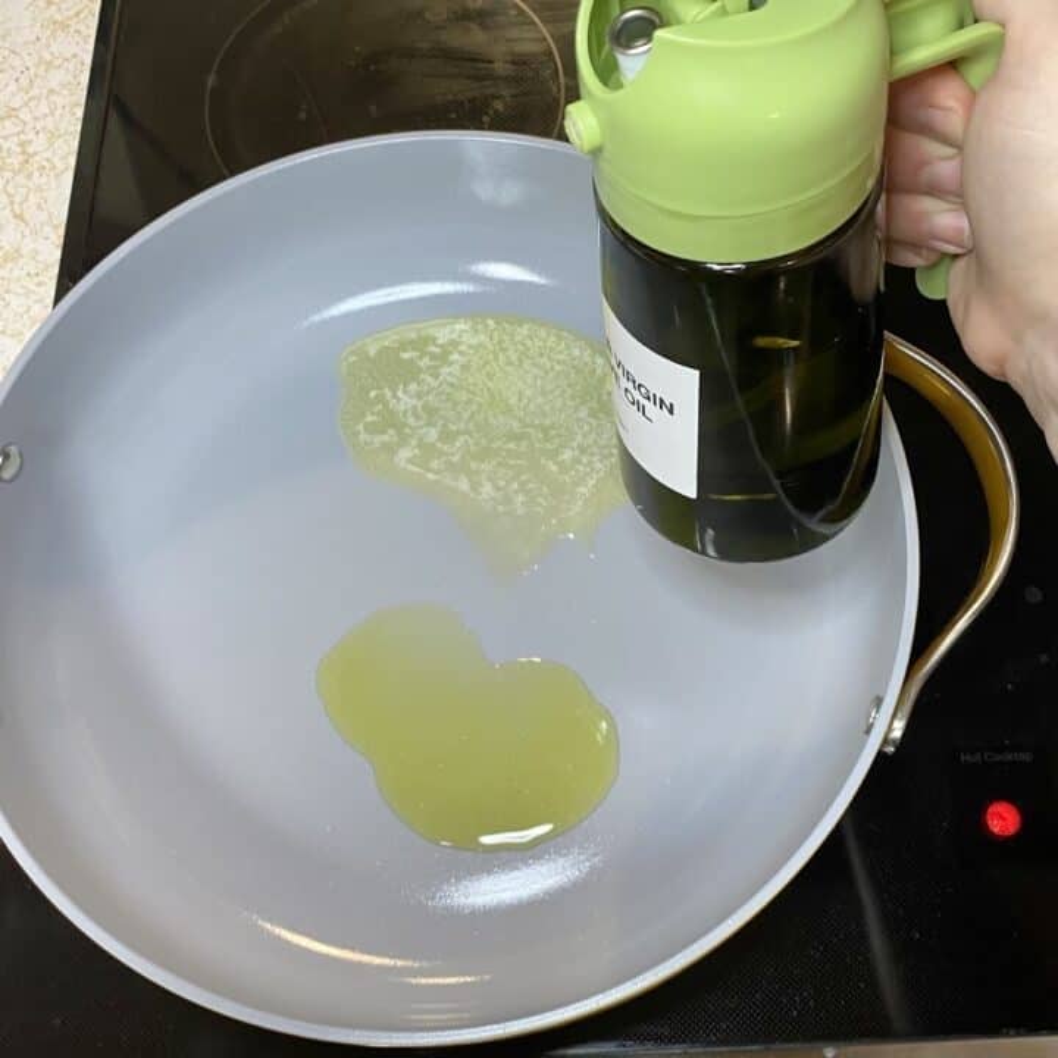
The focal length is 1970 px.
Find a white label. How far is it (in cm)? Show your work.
Position in the image: (654, 409)
Opposite edges: (604, 303), (689, 498)
Span in pixels = √((689 - 604)² + (498 - 303)²) = 213 px
Physical span ≈ 5.8 cm
Distance from the camera = focal length · physical span / span in pixels = 1970 · 5.8 / 213 = 53.6 cm
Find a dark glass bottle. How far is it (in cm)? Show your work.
Position in the image: (747, 388)
Opposite edges: (747, 265), (750, 559)
Span in pixels = √((750 - 747)² + (559 - 265)²) = 294 px
Physical span ≈ 7.9 cm
Distance from the camera = focal length · physical span / span in pixels = 1970 · 7.9 / 294 = 52.9 cm
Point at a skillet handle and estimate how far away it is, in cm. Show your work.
Position in the image: (994, 497)
Opposite edges: (891, 753), (961, 379)
Span in pixels = √((961 - 891)² + (753 - 379)²) = 380 px
Physical span ≈ 11.7 cm
Distance from the camera = focal length · physical span / span in pixels = 1970 · 11.7 / 380 = 60.7 cm
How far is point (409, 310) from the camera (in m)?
0.712
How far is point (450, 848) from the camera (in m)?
0.611
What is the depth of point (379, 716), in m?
0.630
